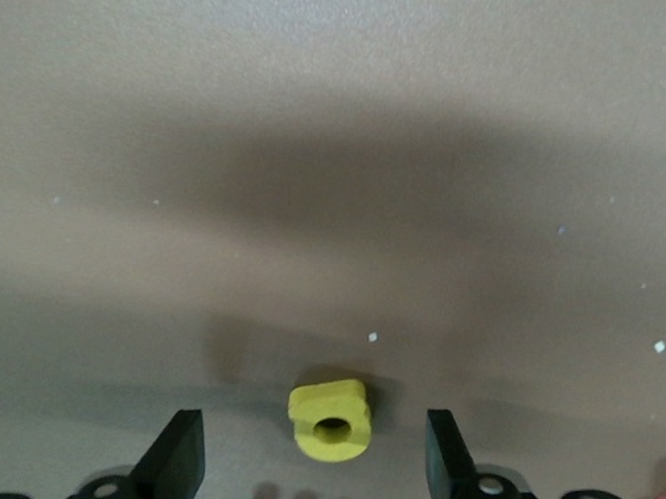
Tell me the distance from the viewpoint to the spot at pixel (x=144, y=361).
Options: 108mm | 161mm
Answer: 161mm
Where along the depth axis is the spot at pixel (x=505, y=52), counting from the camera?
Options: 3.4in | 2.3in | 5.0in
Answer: 5.0in
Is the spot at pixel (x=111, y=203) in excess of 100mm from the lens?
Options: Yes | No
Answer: Yes
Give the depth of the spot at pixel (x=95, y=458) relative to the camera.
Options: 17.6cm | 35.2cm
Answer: 17.6cm
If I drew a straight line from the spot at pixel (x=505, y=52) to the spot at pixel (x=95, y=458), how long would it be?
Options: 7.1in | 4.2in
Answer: 7.1in
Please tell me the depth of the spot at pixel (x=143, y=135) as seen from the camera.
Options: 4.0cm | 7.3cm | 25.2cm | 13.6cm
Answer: 13.6cm
